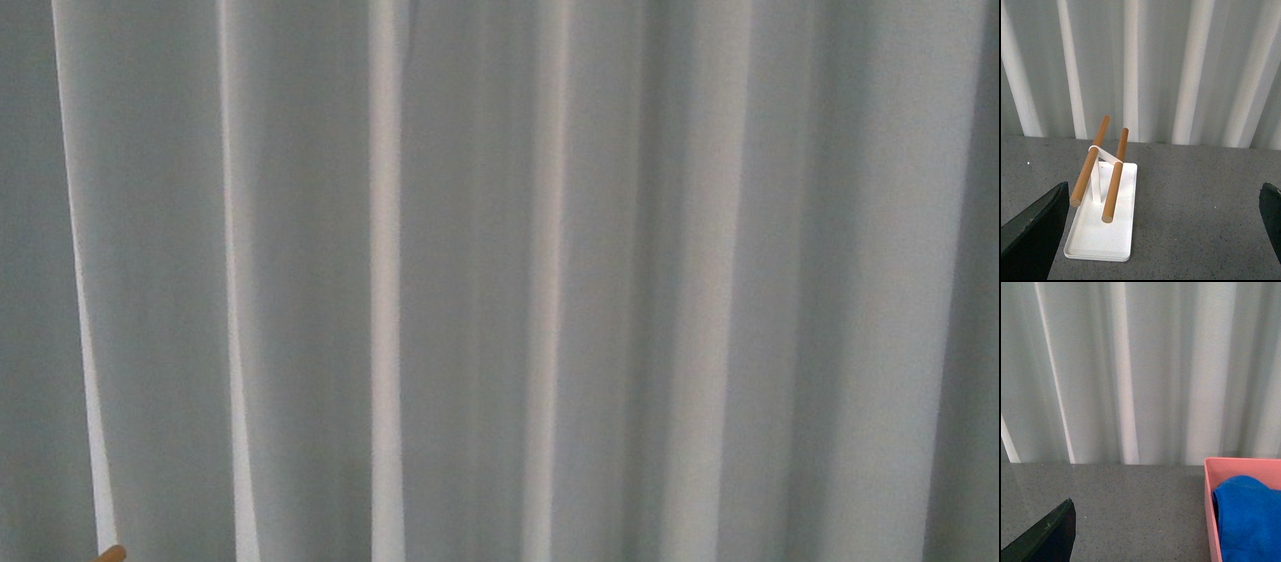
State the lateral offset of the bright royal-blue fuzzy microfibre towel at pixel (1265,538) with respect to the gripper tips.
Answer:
13.7 centimeters to the right.
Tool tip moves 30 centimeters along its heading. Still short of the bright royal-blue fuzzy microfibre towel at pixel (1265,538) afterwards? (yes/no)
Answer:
No.
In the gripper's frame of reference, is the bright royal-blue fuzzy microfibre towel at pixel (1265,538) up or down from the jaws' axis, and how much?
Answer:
22.1 centimeters down.
